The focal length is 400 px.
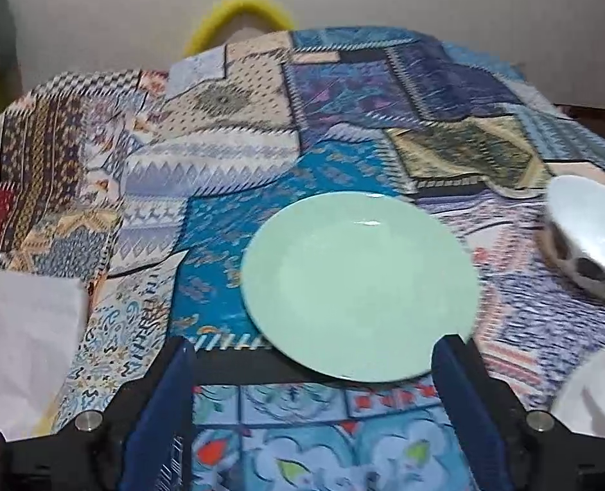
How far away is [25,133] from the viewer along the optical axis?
617 millimetres

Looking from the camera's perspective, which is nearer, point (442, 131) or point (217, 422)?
point (217, 422)

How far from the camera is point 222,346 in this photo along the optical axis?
0.26 m

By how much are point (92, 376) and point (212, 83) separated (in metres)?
0.55

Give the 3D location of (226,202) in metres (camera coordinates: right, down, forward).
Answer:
(-0.091, -0.051, 0.464)

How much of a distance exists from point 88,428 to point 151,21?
4.905ft

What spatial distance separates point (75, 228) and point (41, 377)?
0.848ft

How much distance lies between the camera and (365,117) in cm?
50.6

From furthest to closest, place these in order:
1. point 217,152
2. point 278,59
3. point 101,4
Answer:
point 101,4, point 278,59, point 217,152

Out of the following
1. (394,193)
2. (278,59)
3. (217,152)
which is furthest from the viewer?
(278,59)

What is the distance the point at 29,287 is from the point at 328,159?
1.344 feet

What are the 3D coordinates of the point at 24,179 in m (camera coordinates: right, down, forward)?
(-0.544, -0.126, 0.622)

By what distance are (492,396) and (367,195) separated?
0.29 metres

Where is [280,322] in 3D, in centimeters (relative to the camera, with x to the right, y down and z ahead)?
(-1.5, 5.3, 26.8)

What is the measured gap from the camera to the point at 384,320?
0.28 meters

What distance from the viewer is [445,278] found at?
0.985 ft

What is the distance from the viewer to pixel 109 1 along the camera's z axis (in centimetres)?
108.7

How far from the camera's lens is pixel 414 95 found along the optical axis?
597 millimetres

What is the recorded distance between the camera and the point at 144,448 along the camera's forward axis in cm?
7.0

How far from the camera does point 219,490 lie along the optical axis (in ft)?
0.62

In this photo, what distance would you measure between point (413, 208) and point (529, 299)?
134 millimetres

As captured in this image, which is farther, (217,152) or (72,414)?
(217,152)
